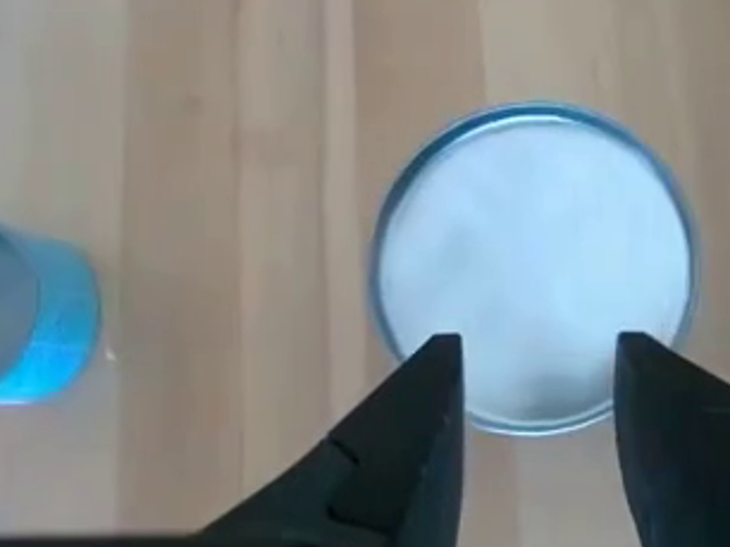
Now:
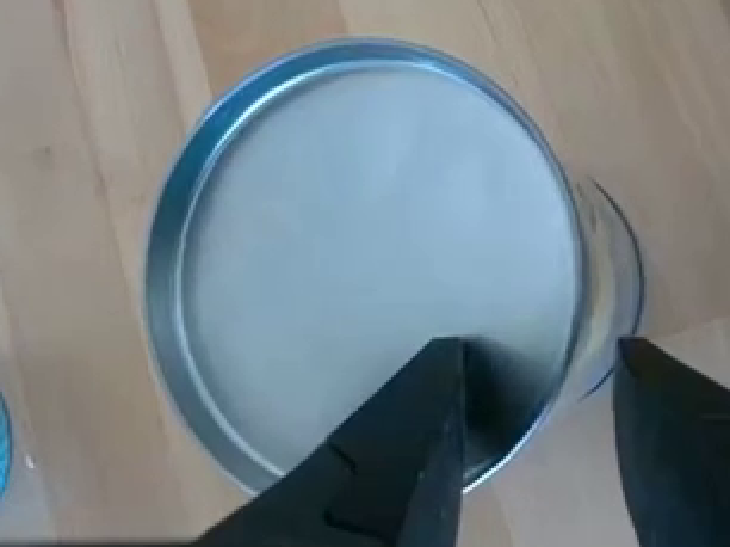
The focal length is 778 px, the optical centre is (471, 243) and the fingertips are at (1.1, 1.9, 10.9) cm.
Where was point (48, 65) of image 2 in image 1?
[215, 34]
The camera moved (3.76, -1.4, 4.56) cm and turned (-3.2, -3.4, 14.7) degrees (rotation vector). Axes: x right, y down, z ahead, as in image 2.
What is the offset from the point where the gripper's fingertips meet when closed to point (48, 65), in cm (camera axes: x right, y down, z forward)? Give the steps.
In image 1: (215, 34)
Lens distortion: small
Without the rotation = (215, 34) rotated by (3.2, 3.4, -14.7) degrees = (212, 58)
Shift in x = 212 - 48 = 164 px
Pixels from centre = 212 - 471 = -259 px
Depth = (focal length * move right - pixels from centre * move ahead) / shift = (778 * 3.76 - (-259) * 4.56) / 164 = (2925.28 - (-1181.04)) / 164 = 4106.32 / 164 = 25.0 cm
Right of the camera: about -13.7 cm
Down from the camera: about -5.8 cm
From the fingertips = (right, down, depth) - fingertips = (-13.7, -5.8, 25.0) - (1.1, 1.9, 10.9) = (-14.8, -7.7, 14.1) cm
If I closed now, would that point be between the fingertips? no
